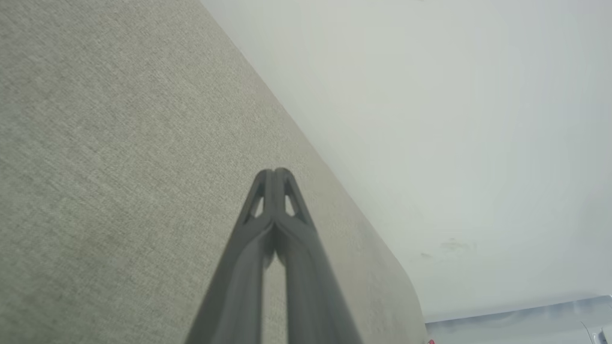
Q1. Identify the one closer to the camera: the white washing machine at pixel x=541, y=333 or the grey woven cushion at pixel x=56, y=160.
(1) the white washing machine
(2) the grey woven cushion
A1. 2

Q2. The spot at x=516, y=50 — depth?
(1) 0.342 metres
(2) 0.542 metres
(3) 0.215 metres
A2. 2

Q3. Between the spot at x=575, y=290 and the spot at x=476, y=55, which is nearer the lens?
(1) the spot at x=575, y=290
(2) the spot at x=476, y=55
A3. 2

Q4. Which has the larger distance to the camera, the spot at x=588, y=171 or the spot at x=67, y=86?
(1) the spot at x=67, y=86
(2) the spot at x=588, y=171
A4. 2

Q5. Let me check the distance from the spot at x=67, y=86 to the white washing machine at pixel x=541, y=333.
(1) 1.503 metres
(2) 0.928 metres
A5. 1

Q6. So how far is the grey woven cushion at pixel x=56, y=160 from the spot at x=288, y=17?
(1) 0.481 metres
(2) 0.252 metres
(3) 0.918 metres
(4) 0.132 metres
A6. 1

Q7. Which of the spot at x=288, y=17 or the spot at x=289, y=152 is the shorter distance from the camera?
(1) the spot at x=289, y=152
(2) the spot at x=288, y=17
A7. 1

